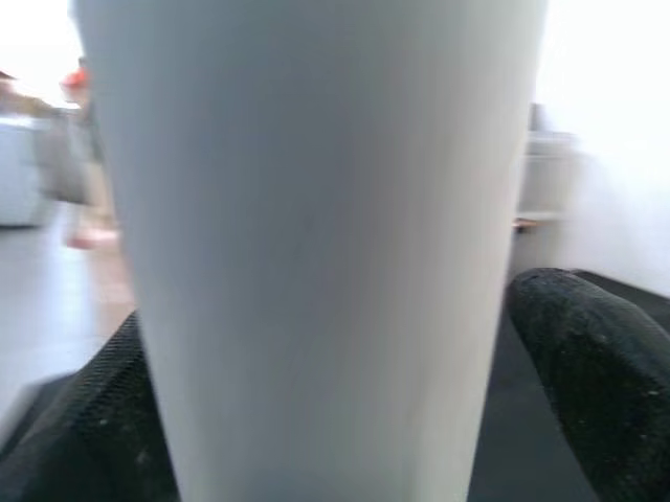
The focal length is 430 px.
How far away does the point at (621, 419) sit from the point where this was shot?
6.1cm
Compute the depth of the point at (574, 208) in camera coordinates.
77.8cm
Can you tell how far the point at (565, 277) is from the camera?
7.9cm
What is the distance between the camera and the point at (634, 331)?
6.2cm
